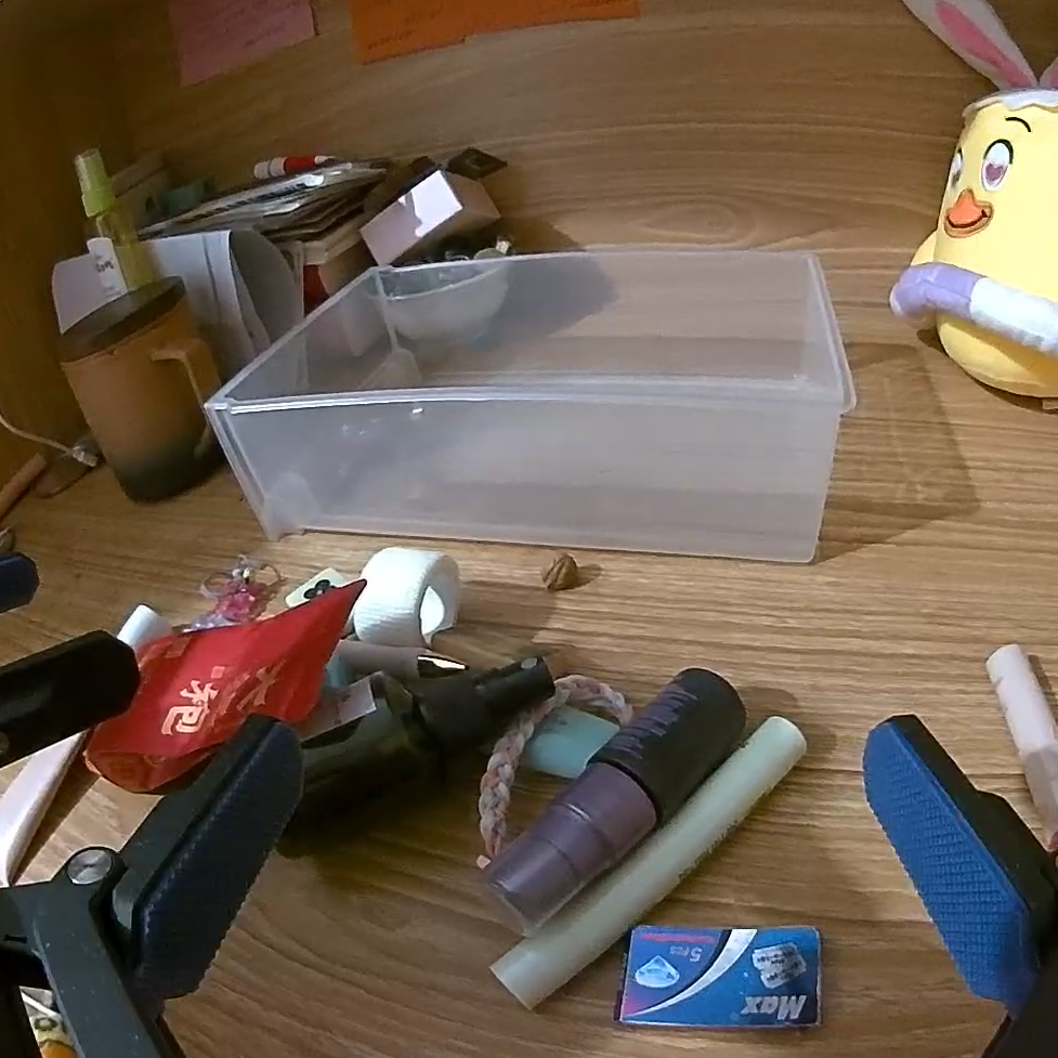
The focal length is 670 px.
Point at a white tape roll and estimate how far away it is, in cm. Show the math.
Pixel: (408, 601)
Edges: (399, 647), (414, 549)
Size in pixels = √((414 - 399)² + (647 - 549)²) = 99 px
True size ≈ 3.4 cm
Depth = focal length × true size / size in pixels = 670 × 3.4 / 99 = 23.0 cm
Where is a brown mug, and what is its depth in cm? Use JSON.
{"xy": [138, 362], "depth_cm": 29.8}
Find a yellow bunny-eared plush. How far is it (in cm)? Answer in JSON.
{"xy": [1046, 205], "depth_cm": 23.3}
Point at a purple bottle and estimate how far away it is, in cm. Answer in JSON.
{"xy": [679, 738], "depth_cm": 16.9}
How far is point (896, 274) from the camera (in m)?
0.409
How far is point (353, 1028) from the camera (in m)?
0.136
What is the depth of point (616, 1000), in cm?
13.8
